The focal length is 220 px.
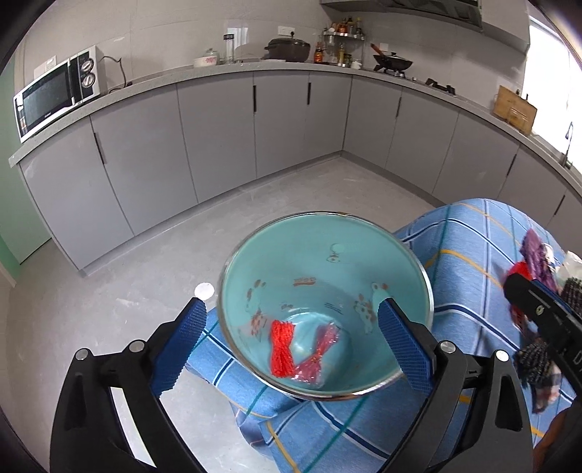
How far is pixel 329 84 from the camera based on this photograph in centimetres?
121.4

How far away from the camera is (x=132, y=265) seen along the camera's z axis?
91.4 centimetres

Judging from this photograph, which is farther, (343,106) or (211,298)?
(343,106)

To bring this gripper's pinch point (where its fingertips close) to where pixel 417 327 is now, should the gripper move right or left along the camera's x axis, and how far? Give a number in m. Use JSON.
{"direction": "right", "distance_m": 0.053}

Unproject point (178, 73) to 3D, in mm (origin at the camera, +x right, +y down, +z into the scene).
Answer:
(-454, -670, 634)

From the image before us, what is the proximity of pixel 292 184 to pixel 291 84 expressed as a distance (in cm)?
65.4

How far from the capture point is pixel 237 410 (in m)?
0.332

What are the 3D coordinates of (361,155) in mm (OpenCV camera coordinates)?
(555, -664, 1623)

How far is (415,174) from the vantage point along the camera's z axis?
1353mm

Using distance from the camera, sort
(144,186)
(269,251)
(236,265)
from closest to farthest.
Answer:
1. (236,265)
2. (269,251)
3. (144,186)

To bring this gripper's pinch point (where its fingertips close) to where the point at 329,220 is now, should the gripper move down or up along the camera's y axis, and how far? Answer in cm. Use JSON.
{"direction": "up", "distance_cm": 6.0}

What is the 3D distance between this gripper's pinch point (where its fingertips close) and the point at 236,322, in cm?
10.9

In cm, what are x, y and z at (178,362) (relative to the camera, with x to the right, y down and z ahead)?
(-4.6, 5.0, 7.3)

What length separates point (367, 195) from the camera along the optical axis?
4.658 feet

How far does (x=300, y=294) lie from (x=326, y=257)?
0.094m

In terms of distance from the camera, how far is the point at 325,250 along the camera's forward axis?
0.321 metres

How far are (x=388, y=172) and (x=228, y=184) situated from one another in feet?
3.738

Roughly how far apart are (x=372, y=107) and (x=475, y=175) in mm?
843

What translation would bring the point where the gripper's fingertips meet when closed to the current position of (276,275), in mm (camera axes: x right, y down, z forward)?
(-20, 18, 194)

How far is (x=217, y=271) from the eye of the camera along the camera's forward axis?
3.089 feet

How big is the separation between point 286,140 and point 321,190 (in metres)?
0.386

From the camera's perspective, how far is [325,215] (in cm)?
28.3

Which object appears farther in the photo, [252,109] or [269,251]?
[252,109]

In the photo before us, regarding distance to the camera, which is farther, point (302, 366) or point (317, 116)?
point (317, 116)

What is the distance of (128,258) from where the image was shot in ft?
3.089

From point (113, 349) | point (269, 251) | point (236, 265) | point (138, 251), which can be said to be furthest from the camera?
point (138, 251)

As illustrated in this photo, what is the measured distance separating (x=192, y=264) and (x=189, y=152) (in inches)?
20.66
